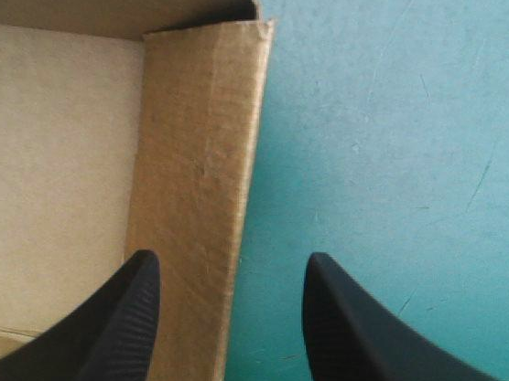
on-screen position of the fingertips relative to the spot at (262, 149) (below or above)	below
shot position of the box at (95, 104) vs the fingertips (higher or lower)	higher
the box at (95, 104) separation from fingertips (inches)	6
